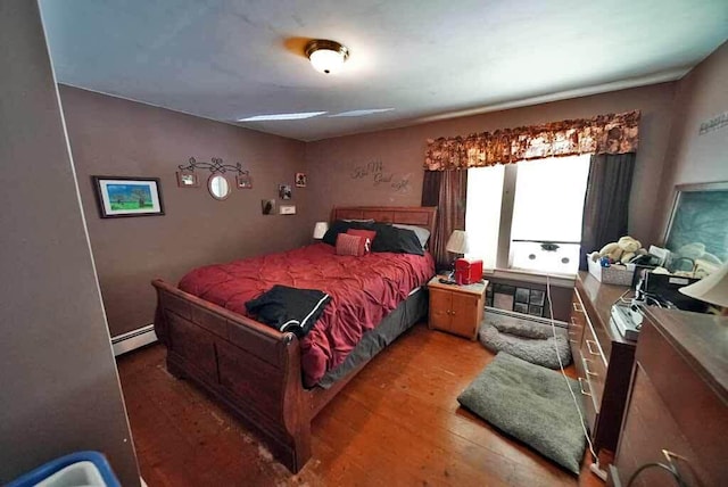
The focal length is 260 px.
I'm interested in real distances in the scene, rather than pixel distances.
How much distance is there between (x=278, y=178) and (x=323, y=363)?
9.77 feet

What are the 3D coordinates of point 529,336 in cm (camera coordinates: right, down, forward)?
(157, 88, 243)

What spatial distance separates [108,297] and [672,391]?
3.51m

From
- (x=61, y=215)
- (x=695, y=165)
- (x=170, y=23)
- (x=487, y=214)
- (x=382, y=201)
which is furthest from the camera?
(x=382, y=201)

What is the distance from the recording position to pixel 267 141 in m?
3.47

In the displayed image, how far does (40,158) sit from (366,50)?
156cm

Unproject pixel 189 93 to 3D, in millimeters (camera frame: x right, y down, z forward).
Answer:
(-1486, -1273, 2184)

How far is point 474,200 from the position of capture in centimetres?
284

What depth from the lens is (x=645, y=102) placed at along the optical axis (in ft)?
6.57

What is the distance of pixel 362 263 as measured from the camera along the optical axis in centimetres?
249

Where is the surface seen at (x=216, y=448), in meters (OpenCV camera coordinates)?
(-0.85, 1.19, 1.49)

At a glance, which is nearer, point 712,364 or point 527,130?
point 712,364

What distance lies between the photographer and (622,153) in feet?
6.79

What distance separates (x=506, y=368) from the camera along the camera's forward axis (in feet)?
6.59

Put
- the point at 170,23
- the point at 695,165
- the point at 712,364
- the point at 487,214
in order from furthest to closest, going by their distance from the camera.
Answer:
1. the point at 487,214
2. the point at 695,165
3. the point at 170,23
4. the point at 712,364

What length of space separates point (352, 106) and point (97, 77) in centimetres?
194

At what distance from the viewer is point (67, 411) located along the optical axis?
80cm

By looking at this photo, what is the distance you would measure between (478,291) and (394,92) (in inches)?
77.1

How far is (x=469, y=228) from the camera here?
114 inches

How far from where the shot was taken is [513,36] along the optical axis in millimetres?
1429

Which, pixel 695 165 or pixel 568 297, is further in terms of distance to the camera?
pixel 568 297

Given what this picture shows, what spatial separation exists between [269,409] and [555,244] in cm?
281

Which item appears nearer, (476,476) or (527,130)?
(476,476)
